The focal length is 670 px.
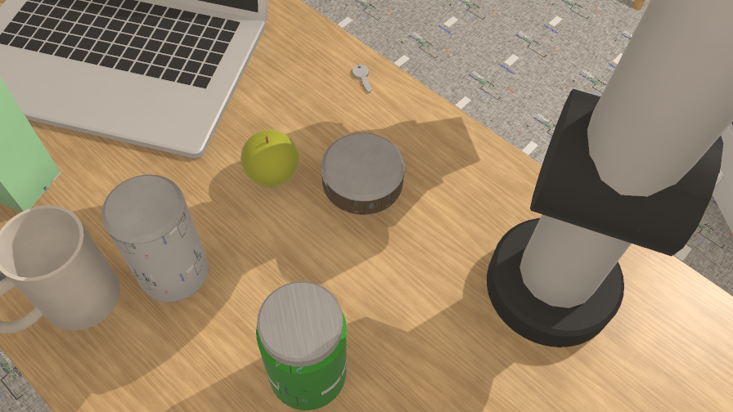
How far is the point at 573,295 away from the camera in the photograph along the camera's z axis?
1.882 feet

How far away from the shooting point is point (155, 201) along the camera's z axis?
541mm

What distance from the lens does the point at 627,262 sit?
66.1cm

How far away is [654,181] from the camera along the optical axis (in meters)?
0.417

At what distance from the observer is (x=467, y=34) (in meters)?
1.909

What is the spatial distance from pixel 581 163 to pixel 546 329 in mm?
202

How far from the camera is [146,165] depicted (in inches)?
27.86

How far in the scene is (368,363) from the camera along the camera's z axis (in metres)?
0.599

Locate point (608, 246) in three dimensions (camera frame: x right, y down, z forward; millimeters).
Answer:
(181, 30, 499)

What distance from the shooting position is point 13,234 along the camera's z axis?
1.822 ft

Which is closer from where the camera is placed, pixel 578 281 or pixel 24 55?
pixel 578 281

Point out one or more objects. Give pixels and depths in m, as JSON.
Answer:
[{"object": "can", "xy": [156, 236], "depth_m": 0.527}, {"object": "key", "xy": [362, 75], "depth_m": 0.780}, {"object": "jar", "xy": [303, 344], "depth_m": 0.477}, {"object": "laptop", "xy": [129, 65], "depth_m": 0.765}]

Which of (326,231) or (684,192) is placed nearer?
(684,192)

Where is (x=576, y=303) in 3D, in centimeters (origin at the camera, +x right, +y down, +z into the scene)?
(18.7, 8.7, 59.1)

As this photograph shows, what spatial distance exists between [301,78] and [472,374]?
0.393 metres

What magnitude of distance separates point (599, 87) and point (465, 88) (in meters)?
0.367

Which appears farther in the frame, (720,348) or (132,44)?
(132,44)

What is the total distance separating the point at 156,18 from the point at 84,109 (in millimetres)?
154
